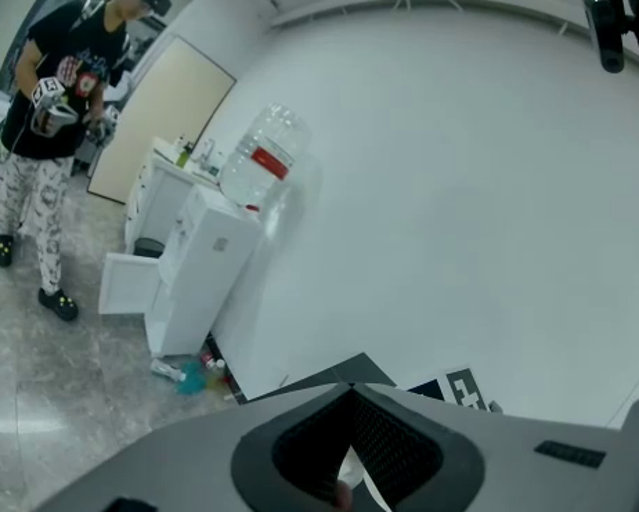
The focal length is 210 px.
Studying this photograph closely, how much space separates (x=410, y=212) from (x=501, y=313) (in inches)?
16.75

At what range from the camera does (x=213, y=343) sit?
43.90 inches

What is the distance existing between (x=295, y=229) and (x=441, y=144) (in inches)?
26.45

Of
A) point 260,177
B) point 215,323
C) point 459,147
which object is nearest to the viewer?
point 459,147

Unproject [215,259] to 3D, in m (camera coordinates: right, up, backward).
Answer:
(-0.437, -0.008, -0.848)

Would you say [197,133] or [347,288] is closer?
[347,288]

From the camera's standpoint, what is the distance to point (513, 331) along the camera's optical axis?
404mm

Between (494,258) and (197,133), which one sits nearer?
(494,258)

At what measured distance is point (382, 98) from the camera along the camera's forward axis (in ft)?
2.758

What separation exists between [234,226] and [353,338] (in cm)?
62.8

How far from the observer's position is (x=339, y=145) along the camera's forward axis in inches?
35.50

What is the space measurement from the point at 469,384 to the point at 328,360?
0.618 meters

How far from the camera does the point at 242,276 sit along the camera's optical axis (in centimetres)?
106.2

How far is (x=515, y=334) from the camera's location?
400mm

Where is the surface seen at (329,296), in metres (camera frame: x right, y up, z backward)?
(0.037, -0.149, -0.753)

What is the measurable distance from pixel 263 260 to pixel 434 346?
808mm

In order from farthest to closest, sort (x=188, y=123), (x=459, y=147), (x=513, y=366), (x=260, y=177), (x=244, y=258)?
(x=188, y=123) → (x=244, y=258) → (x=260, y=177) → (x=459, y=147) → (x=513, y=366)

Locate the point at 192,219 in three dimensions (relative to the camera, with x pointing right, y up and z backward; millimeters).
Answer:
(-496, 151, -777)

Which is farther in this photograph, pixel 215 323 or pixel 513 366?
pixel 215 323

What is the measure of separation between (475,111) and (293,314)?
1080 mm

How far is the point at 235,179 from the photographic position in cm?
82.1

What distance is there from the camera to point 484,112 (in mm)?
574

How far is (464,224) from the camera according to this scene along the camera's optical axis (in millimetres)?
551
